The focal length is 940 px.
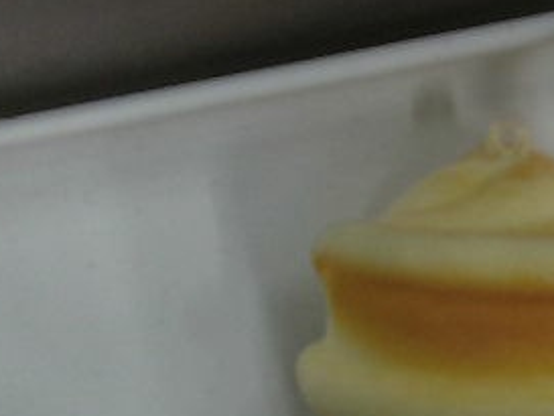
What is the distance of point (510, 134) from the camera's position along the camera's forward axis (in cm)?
14.1

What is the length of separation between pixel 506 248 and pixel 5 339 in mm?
86

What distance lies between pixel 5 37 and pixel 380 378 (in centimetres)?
7.5

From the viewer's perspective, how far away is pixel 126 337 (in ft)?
0.517

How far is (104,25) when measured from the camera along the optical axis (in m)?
0.144

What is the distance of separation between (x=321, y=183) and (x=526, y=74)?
0.036 m

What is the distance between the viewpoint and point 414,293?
0.374 ft

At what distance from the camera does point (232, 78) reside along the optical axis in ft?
0.470

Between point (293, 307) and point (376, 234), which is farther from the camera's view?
point (293, 307)

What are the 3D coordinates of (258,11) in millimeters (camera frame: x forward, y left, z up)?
(142, 2, 29)

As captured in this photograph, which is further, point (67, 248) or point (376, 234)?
point (67, 248)

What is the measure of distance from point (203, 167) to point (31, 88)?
27 millimetres

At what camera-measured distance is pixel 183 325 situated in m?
0.156

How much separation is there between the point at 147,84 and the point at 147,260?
0.028 m

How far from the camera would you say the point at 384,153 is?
5.73 inches

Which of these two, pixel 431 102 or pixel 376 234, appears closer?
pixel 376 234

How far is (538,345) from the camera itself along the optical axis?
11.1 cm

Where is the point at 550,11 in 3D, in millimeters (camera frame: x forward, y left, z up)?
(139, -41, 30)

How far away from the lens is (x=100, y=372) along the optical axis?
16.0 centimetres

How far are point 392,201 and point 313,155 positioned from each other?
1.4 cm

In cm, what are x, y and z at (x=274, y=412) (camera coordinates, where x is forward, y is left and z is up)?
(16.0, 0.0, -3.5)
